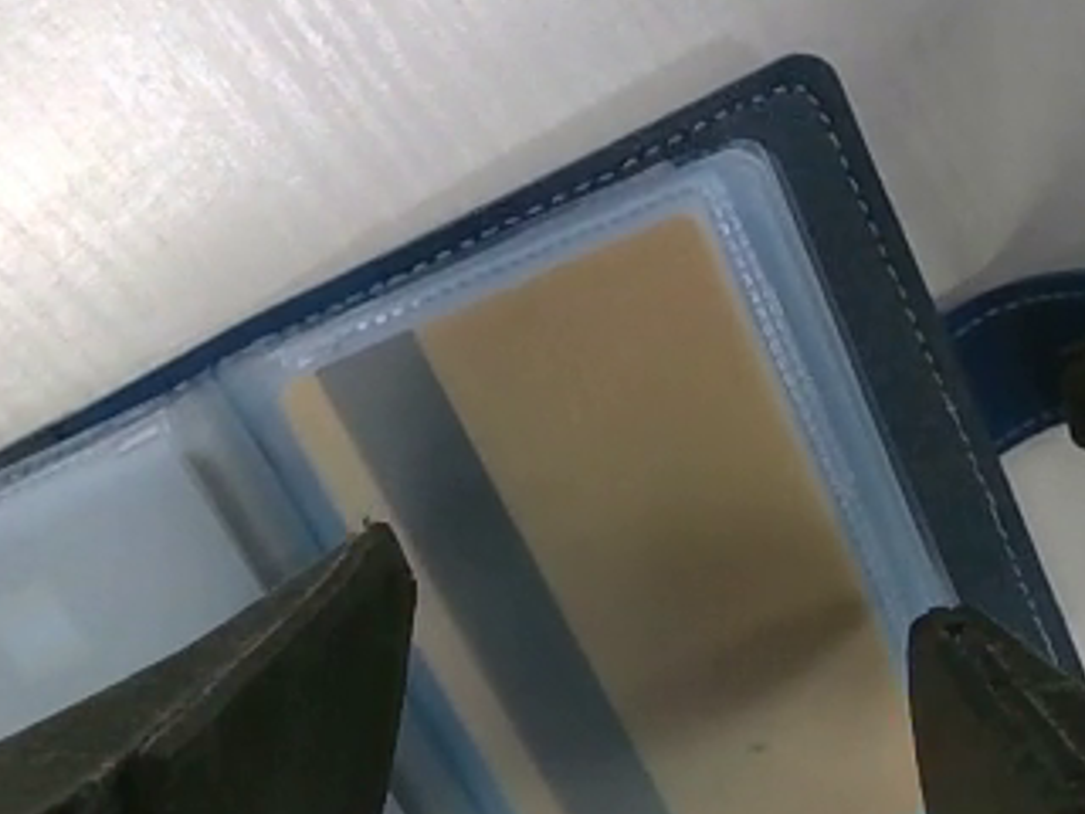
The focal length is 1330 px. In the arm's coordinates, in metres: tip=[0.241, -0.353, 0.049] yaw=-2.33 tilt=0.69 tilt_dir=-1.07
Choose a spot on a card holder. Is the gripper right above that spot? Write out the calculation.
Card holder: at (656, 418)
Going straight down, the gripper lands at: (630, 601)
Offset right in the image ≈ 0.003 m
Offset up in the image ≈ 0.023 m
Image right, in the arm's axes = (cos(yaw), sin(yaw)) = (cos(-2.33), sin(-2.33)) = (-0.688, -0.725)
Image up, in the arm's axes = (-sin(yaw), cos(yaw)) = (0.725, -0.688)
Move = offset right · image right + offset up · image up = 0.003 · (-0.688, -0.725) + 0.023 · (0.725, -0.688) = (0.015, -0.018) m
New position = tip + move = (0.241, -0.353) + (0.015, -0.018) = (0.256, -0.371) m
Distance to move = √(0.015² + (-0.018)²) = 0.023 m
Lined up (within 0.02 m)? 0.023 ≥ 0.02, so no
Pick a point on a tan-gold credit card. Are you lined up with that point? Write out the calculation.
Tan-gold credit card: at (656, 652)
Going straight down, the gripper lands at: (630, 601)
Offset right in the image ≈ 0.003 m
Offset up in the image ≈ -0.006 m
Image right, in the arm's axes = (cos(yaw), sin(yaw)) = (cos(-2.33), sin(-2.33)) = (-0.688, -0.725)
Image up, in the arm's axes = (-sin(yaw), cos(yaw)) = (0.725, -0.688)
Move = offset right · image right + offset up · image up = 0.003 · (-0.688, -0.725) + (-0.006) · (0.725, -0.688) = (-0.006, 0.002) m
New position = tip + move = (0.241, -0.353) + (-0.006, 0.002) = (0.235, -0.351) m
Distance to move = √((-0.006)² + 0.002²) = 0.006 m
Lined up (within 0.02 m)? 0.006 < 0.02, so yes
